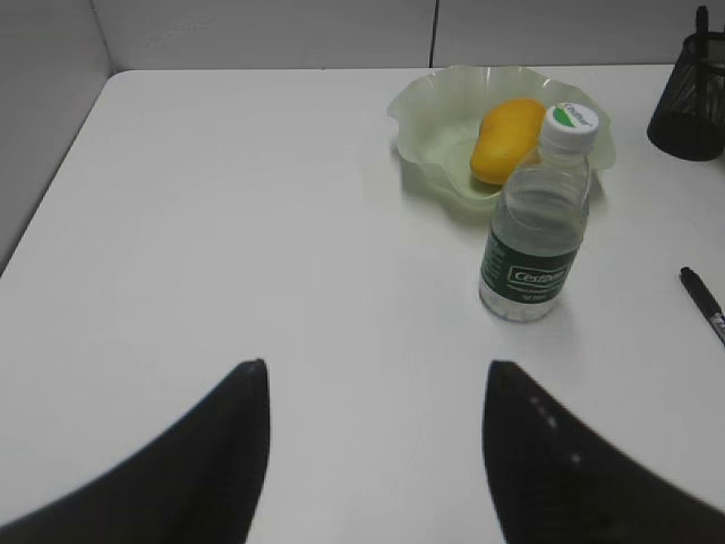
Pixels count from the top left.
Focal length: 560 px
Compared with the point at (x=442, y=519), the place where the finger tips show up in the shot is higher.
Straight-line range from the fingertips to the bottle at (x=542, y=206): 26.8 cm.
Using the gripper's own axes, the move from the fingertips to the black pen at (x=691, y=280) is 26.2 cm right, 10.9 cm down and 32.0 cm forward.
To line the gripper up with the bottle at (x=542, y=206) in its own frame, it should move 11.0 cm right and 2.5 cm down.
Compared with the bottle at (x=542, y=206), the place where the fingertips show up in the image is lower.
